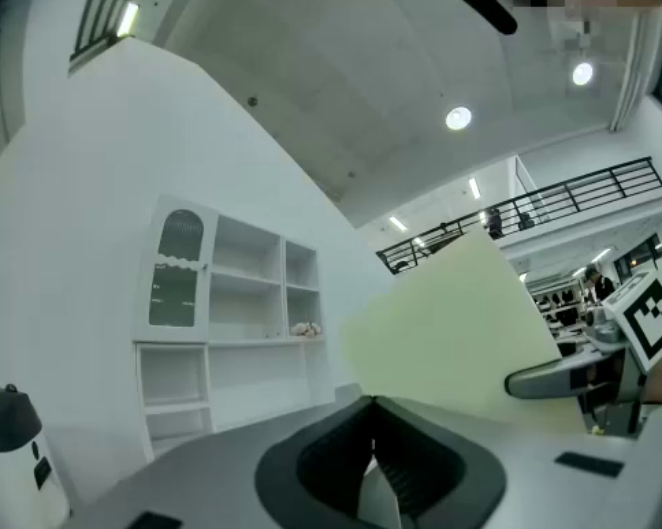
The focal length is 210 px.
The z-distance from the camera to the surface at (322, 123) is 393.1 centimetres.
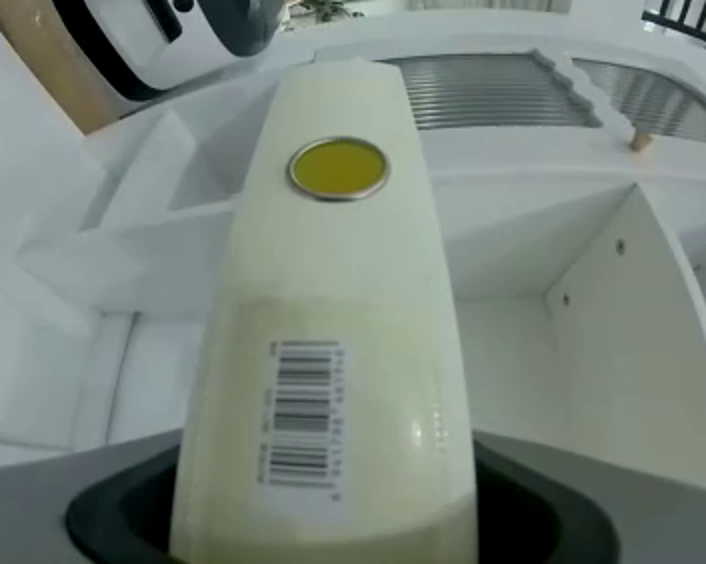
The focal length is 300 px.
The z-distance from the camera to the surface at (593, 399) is 28.2 centimetres.
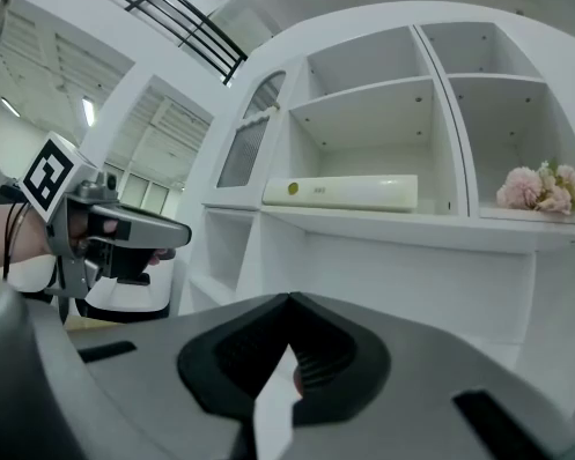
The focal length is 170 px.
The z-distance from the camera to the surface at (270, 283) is 47.0 centimetres.
